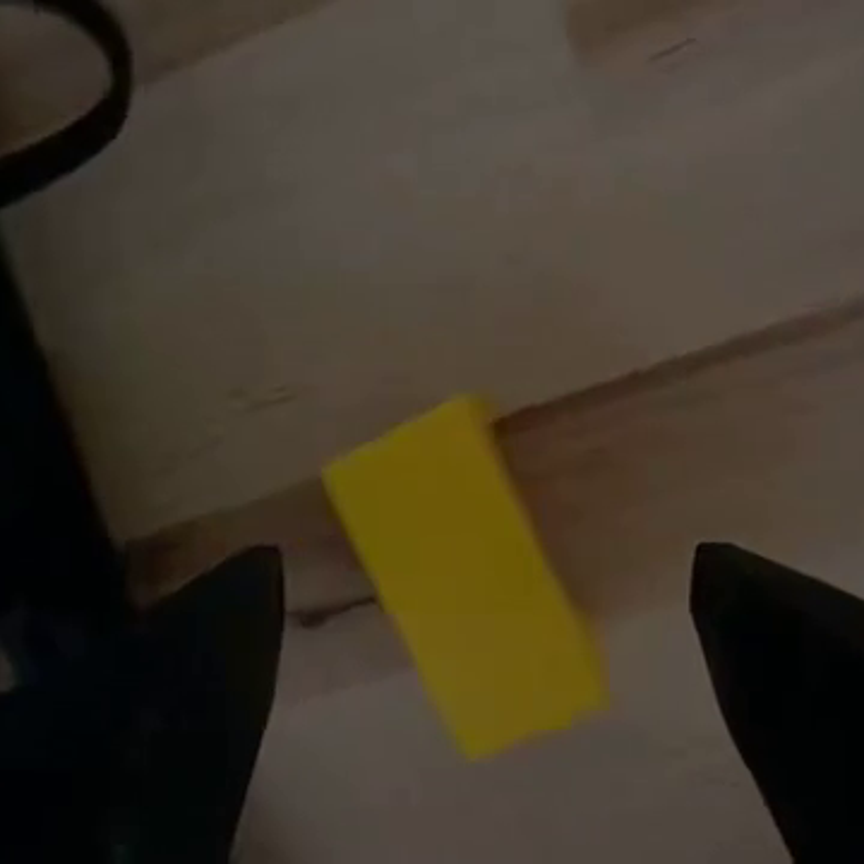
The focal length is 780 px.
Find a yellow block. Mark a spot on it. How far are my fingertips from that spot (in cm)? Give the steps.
Where the fingertips would meet: at (494, 574), depth: about 11.0 cm
Yellow block: at (474, 598), depth: about 13.8 cm
Forward = object depth - fingertip depth = 13.8 - 11.0 = 2.8 cm
Right of the fingertips: about -0.1 cm
Down from the fingertips: about 0.9 cm
Distance = sqrt(forward^2 + right^2 + down^2) = sqrt(2.8^2 + (-0.1)^2 + 0.9^2) = 2.9 cm
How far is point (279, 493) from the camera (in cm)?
17.2
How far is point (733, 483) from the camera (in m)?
0.159
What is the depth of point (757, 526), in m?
0.160
